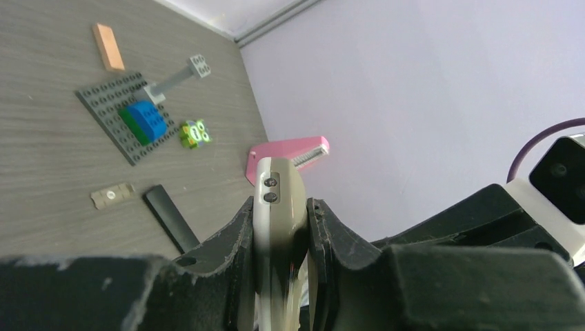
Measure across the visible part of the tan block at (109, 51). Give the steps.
Physical size ≈ 8.0 cm
Edges: (100, 24), (115, 70)
Size in the image = √((115 - 100)² + (70 - 24)²) = 48 px
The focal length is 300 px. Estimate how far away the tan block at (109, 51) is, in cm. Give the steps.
Distance = focal length × physical size / size in the image = 300 × 8.0 / 48 = 50.0 cm
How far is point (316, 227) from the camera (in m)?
0.100
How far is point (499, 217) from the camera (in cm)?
17.6
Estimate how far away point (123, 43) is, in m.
0.522
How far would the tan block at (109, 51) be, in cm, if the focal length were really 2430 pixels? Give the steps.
Distance = focal length × physical size / size in the image = 2430 × 8.0 / 48 = 405.0 cm
